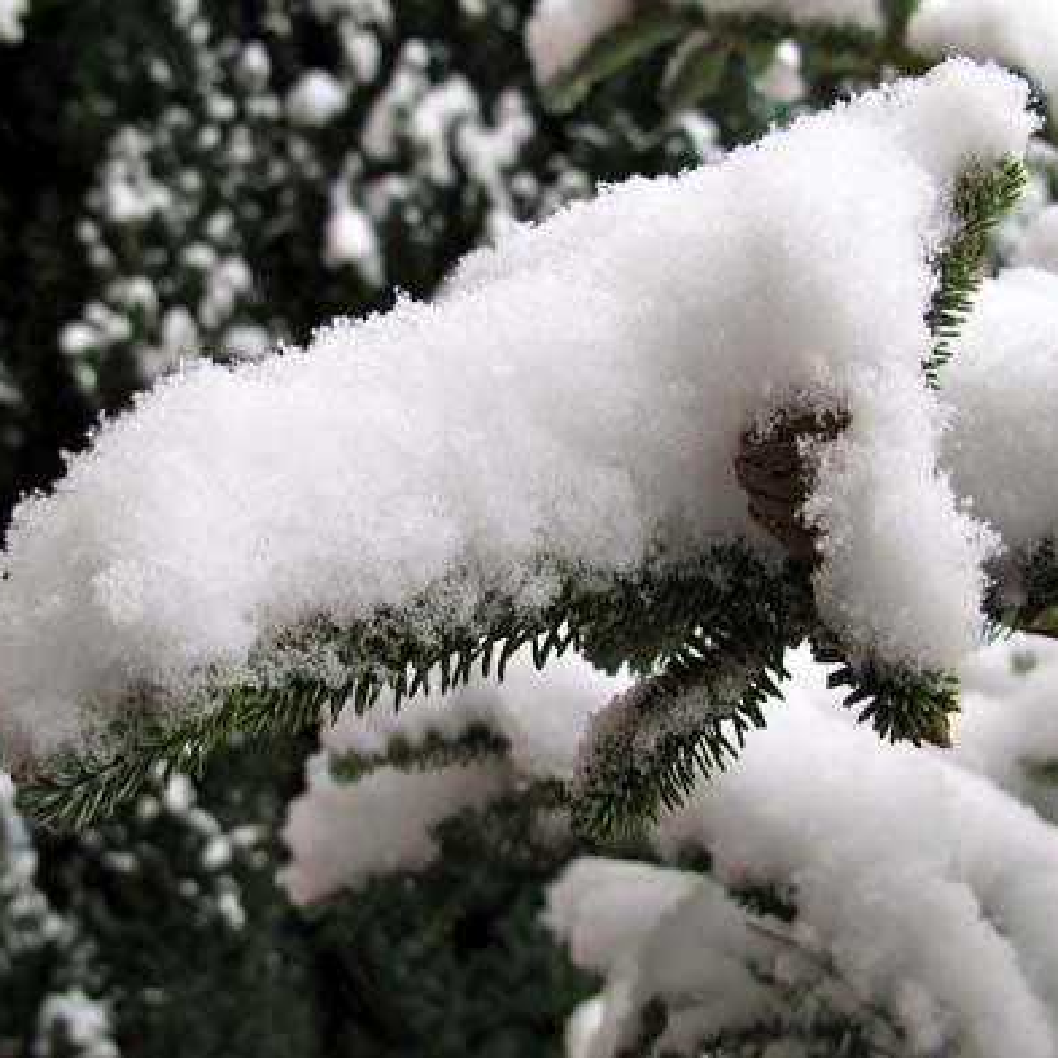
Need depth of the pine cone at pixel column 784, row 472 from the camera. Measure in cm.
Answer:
It's about 53.1 centimeters away.
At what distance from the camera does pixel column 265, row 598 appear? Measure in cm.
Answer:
Roughly 50.2 centimeters.
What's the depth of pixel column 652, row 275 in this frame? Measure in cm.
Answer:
Looks like 57.2 centimeters.
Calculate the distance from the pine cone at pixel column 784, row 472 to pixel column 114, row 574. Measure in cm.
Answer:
About 18.9 centimeters, straight-line.
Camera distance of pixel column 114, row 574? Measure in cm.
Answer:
Looks like 49.1 centimeters.
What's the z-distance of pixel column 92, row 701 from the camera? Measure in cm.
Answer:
About 49.1 centimeters.
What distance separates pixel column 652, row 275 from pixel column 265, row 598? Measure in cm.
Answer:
It comes to 16.3 centimeters.
